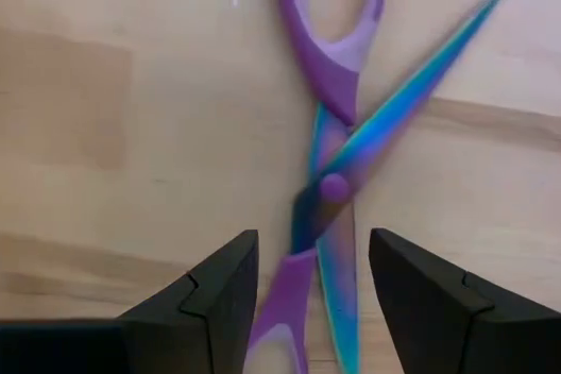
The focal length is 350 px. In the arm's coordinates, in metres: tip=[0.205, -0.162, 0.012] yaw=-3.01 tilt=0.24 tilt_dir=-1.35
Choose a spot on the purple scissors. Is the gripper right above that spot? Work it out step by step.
Purple scissors: pixel (328, 202)
Where the gripper would land: (319, 231)
Gap right in the picture ≈ 0.003 m
Gap up in the picture ≈ 0.011 m
Picture right, in the arm's axes = (cos(yaw), sin(yaw)) = (cos(-3.01), sin(-3.01)) = (-0.991, -0.131)
Picture up, in the arm's axes = (-sin(yaw), cos(yaw)) = (0.131, -0.991)
Move = gap right × picture right + gap up × picture up = 0.003 × (-0.991, -0.131) + 0.011 × (0.131, -0.991) = (-0.002, -0.011) m
Target = tip + move = (0.205, -0.162) + (-0.002, -0.011) = (0.203, -0.173) m
Distance to move = √((-0.002)² + (-0.011)²) = 0.011 m
Lined up (within 0.02 m)? 0.011 < 0.02, so yes
